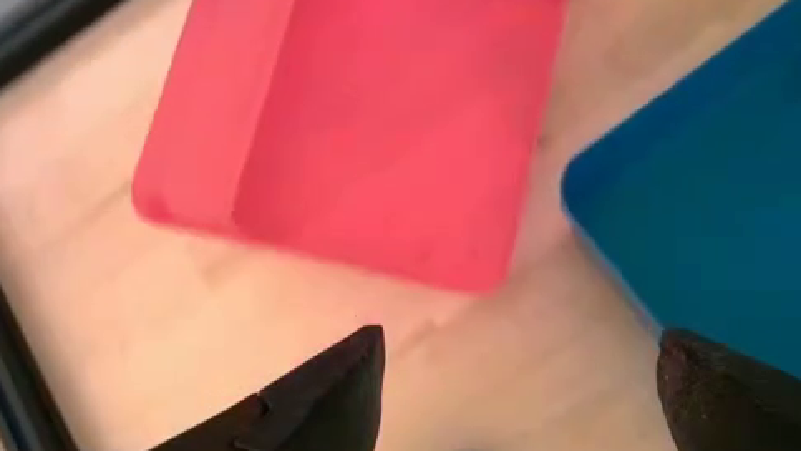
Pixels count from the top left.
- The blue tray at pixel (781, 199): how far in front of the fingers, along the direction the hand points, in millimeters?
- That'd be 171 mm.
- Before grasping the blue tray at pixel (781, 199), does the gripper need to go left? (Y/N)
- N
